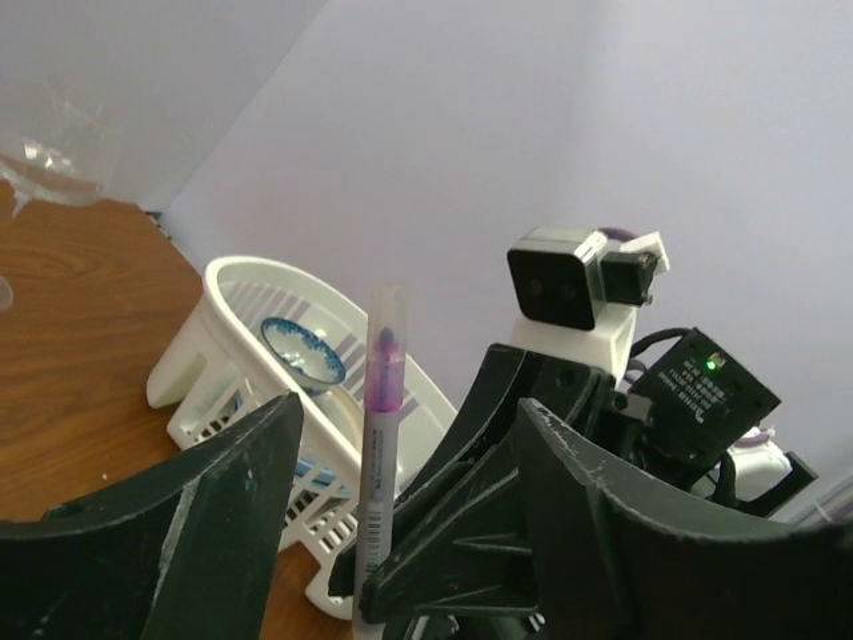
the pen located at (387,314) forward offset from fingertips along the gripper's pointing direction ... 0.026 meters
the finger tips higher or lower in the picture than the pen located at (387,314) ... lower
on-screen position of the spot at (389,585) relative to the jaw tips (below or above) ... below
